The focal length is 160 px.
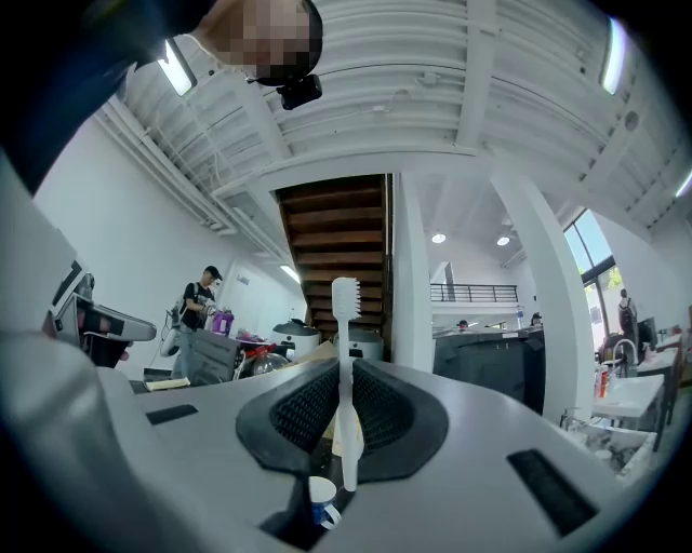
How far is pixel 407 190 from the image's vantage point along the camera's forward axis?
1158mm

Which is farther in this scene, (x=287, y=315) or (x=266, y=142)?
(x=287, y=315)

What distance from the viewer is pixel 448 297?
615.3 centimetres

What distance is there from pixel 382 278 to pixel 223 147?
243.1 centimetres

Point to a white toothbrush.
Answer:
(343,321)

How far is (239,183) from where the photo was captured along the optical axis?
1363 millimetres

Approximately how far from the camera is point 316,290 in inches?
97.36

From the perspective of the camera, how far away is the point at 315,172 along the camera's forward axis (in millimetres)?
1329

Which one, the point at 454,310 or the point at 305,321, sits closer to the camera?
the point at 305,321

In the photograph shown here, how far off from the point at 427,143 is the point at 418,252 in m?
0.975

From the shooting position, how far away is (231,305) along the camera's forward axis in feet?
8.153

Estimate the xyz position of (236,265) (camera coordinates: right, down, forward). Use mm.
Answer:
(-1965, -234, 2570)

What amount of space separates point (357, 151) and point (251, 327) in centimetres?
333.6

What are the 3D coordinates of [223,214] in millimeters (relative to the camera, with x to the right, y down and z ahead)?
(-1648, -853, 1788)

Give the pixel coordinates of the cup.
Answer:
[321, 499]

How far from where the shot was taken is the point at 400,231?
1.432 m

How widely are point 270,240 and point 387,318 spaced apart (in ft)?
7.196

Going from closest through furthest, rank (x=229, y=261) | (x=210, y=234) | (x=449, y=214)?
(x=210, y=234) → (x=229, y=261) → (x=449, y=214)

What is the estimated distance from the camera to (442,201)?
3.449 m
